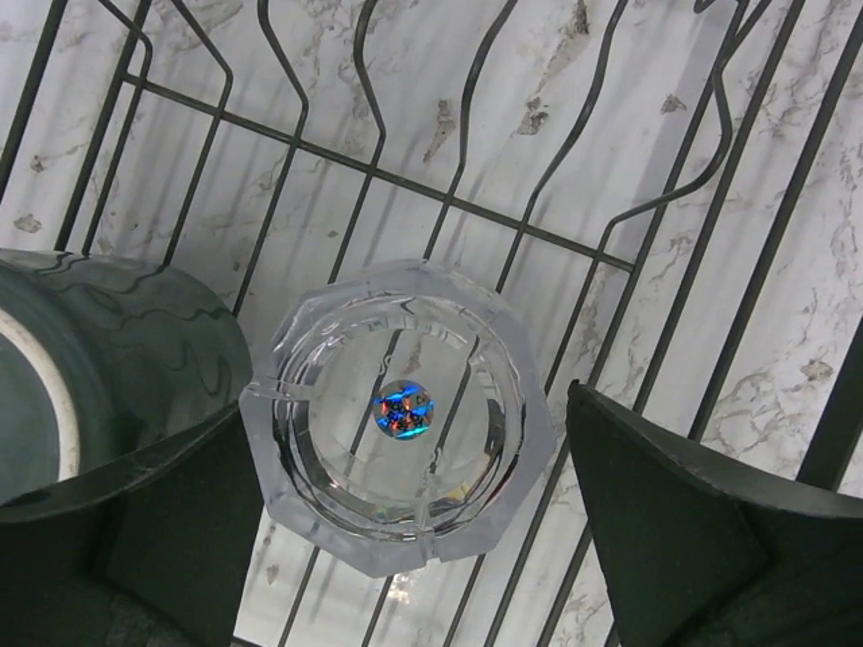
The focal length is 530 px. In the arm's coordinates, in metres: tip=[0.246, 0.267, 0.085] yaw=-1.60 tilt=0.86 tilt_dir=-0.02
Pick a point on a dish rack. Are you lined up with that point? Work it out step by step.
Dish rack: pixel (82, 223)
Going straight down, the gripper lands at: (426, 373)
Gap right in the image ≈ -0.144 m
Gap up in the image ≈ 0.065 m
Image right, in the arm's axes = (cos(yaw), sin(yaw)) = (cos(-1.60), sin(-1.60)) = (-0.029, -1.000)
Image up, in the arm's axes = (-sin(yaw), cos(yaw)) = (1.000, -0.029)
Move = gap right × image right + gap up × image up = -0.144 × (-0.029, -1.000) + 0.065 × (1.000, -0.029) = (0.069, 0.142) m
Goal = tip + move = (0.246, 0.267) + (0.069, 0.142) = (0.315, 0.409) m
Length of the move = √(0.069² + 0.142²) = 0.158 m
Lined up (within 0.02 m)? 0.158 ≥ 0.02, so no
